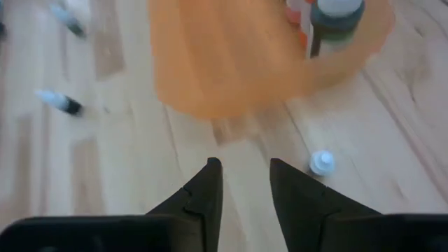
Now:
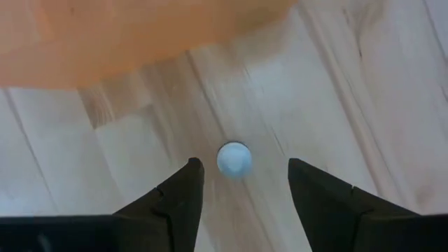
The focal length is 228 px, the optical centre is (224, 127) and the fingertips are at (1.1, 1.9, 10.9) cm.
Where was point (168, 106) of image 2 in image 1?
[270, 135]
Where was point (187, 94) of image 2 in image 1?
[283, 128]
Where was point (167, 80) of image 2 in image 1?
[270, 119]
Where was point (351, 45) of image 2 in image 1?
[405, 93]
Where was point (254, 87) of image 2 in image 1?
[332, 127]
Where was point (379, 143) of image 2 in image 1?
[443, 165]
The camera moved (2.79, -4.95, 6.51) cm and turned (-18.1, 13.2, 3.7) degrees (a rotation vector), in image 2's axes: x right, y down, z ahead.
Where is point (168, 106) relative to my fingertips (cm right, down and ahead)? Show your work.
In image 1: (270, 135)
Lens distortion: small
With the camera's turn undone = (270, 135) rotated by (18.1, -13.2, -3.7) degrees = (215, 60)
Disparity in x = 215 − 168 = 47 px
Pixels from centre = 215 − 224 = -9 px
Depth = (focal length × move right − pixels from centre × move ahead) / disparity = (228 × 2.79 − (-9) × 6.51) / 47 = (636.12 − (-58.59)) / 47 = 694.71 / 47 = 14.8 cm
Right of the camera = (x − centre x) × depth / focal length = (168 − 224) × 14.8 / 228 = -3.6 cm
Down from the camera = (y − centre y) × depth / focal length = (106 − 127) × 14.8 / 228 = -1.4 cm
From the fingertips = (right, down, depth) − fingertips = (-3.6, -1.4, 14.8) − (1.1, 1.9, 10.9) = (-4.7, -3.3, 3.9) cm
Would closing now pinch that exact spot? no
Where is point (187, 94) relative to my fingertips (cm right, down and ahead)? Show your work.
In image 1: (283, 128)
Lens distortion: small
With the camera's turn undone = (283, 128) rotated by (18.1, -13.2, -3.7) degrees = (228, 52)
Disparity in y = 52 − 94 = -42 px
Pixels from centre = 52 − 127 = -75 px
Depth = (focal length × move down − pixels from centre × move ahead) / disparity = (228 × (-4.95) − (-75) × 6.51) / (-42) = (-1128.6 − (-488.25)) / (-42) = -640.35 / (-42) = 15.2 cm
Right of the camera = (x − centre x) × depth / focal length = (187 − 224) × 15.2 / 228 = -2.5 cm
Down from the camera = (y − centre y) × depth / focal length = (94 − 127) × 15.2 / 228 = -2.2 cm
From the fingertips = (right, down, depth) − fingertips = (-2.5, -2.2, 15.2) − (1.1, 1.9, 10.9) = (-3.6, -4.1, 4.3) cm
Would closing now pinch that exact spot? no
